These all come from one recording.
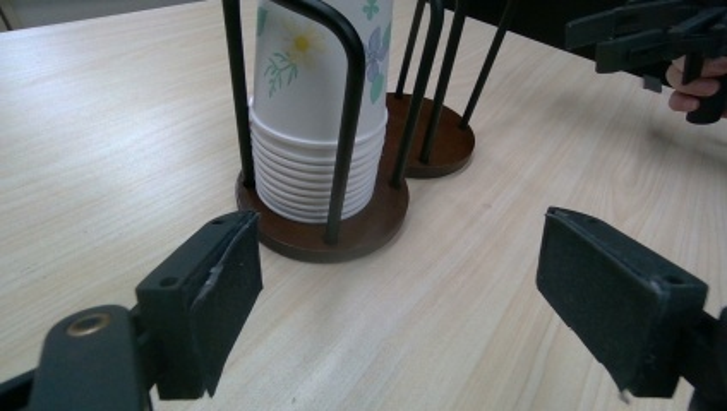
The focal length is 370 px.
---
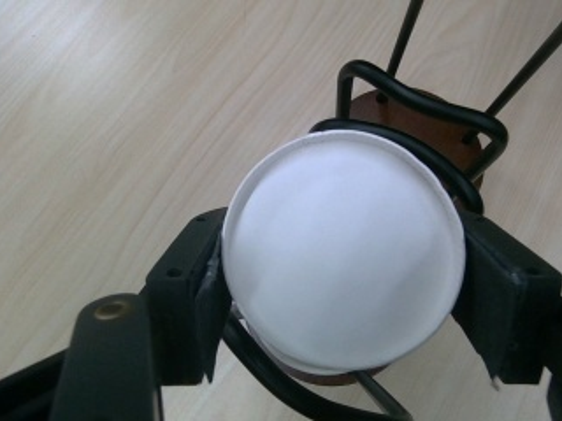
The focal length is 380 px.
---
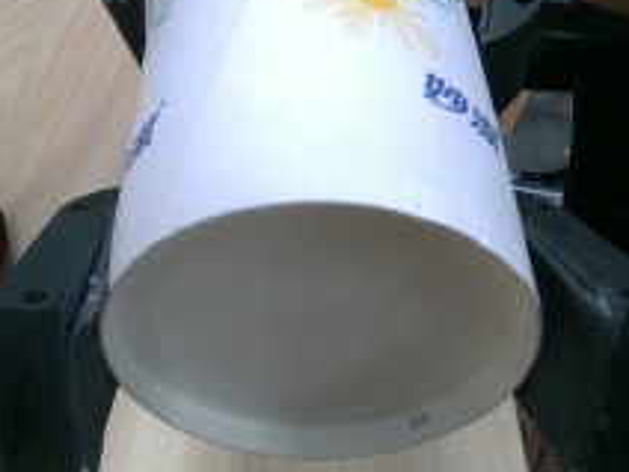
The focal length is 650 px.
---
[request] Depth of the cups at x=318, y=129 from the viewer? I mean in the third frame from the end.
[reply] Estimated at 16.8 cm.
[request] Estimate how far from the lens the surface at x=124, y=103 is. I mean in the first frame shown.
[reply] It's 28.9 cm away.
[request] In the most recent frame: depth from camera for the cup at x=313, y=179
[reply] Estimated at 6.1 cm.
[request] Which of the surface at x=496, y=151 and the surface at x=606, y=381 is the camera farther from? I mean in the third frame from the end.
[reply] The surface at x=496, y=151, by depth.
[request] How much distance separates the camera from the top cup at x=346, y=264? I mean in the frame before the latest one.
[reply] Somewhere near 8.1 cm.
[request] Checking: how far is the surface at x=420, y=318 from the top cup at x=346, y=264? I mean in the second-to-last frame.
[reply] That's roughly 1.9 cm.
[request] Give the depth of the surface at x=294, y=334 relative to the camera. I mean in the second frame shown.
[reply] Around 7.9 cm.
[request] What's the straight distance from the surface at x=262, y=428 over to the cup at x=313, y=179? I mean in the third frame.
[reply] About 3.9 cm, straight-line.
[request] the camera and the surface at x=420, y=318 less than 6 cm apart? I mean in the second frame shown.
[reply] nope
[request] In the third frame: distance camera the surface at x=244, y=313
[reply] The surface at x=244, y=313 sits about 7.0 cm away.
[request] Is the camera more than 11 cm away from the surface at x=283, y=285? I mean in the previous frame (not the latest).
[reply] nope
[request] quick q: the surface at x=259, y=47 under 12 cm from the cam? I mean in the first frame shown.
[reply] nope
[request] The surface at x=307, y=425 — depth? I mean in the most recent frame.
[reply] Looks like 8.5 cm.
